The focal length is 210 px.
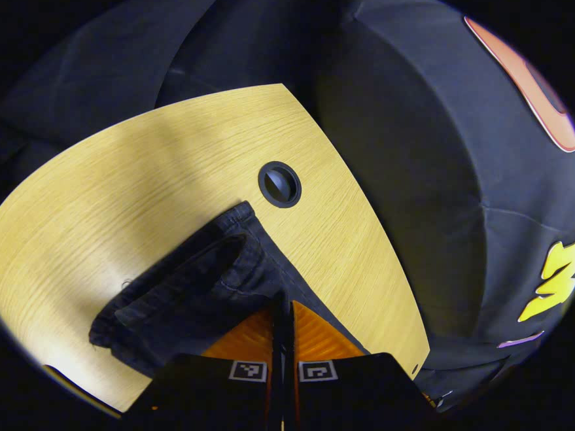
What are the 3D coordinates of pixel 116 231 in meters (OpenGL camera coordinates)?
(-0.120, -0.011, -0.110)

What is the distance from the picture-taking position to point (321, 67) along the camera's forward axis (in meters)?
0.21

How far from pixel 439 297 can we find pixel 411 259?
0.17 meters

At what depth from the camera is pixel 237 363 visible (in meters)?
0.06

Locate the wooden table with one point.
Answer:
[87,216]

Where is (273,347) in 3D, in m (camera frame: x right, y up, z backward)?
(-0.007, -0.070, -0.080)

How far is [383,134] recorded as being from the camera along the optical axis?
232 mm

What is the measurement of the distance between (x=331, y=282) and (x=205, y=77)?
18.47 inches

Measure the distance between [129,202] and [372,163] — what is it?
0.29 metres

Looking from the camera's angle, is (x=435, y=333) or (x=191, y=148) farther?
(x=435, y=333)

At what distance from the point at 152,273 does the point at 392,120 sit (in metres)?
0.30

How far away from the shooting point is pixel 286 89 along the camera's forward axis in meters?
0.29

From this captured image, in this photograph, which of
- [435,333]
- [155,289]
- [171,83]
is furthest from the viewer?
[435,333]

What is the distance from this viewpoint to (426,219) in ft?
0.88

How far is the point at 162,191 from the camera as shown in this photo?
0.14 m

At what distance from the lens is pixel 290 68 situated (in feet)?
0.79

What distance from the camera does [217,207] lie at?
6.57 inches

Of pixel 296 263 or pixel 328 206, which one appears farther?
pixel 328 206
